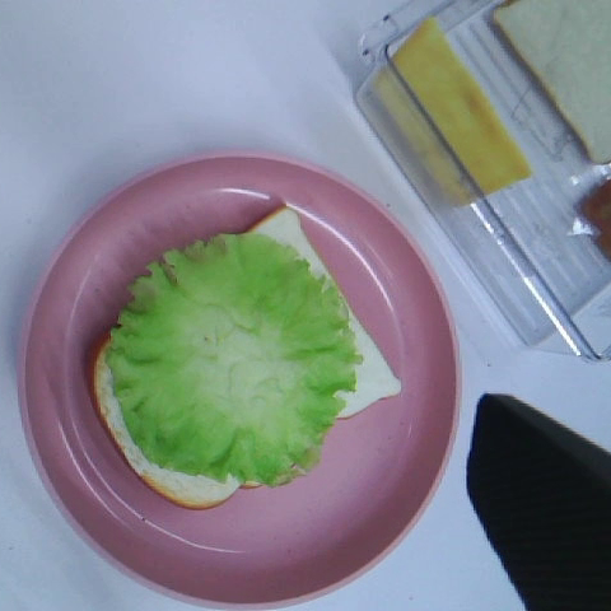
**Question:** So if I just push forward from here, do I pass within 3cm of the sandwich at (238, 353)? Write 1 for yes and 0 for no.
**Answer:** 0

